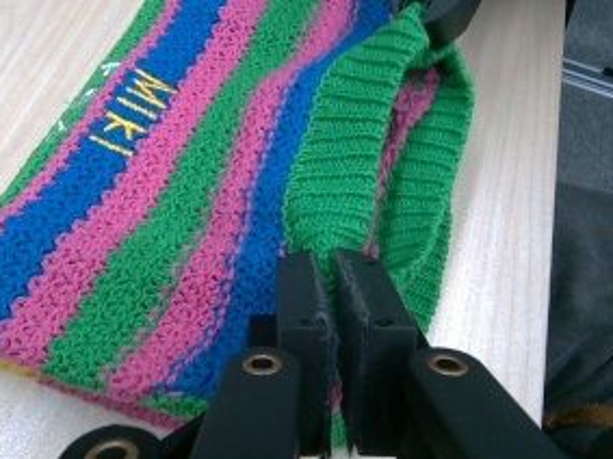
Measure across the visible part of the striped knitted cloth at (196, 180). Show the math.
Real size: about 12.6 cm
Edge pixels: (52, 128), (442, 271)
Apparent size = sqrt((442 - 52)^2 + (271 - 128)^2) = 415 px
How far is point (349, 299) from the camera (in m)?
0.085
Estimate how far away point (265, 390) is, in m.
0.065
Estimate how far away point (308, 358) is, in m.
0.076
